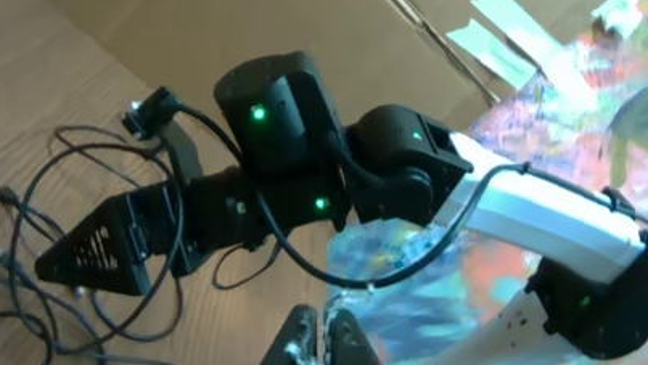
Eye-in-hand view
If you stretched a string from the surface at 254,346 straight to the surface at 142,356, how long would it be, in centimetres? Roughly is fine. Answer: 18
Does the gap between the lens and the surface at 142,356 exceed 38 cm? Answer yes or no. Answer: yes
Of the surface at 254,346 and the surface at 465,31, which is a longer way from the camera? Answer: surface at 465,31
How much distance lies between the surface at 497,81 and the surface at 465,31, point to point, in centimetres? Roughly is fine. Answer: 12
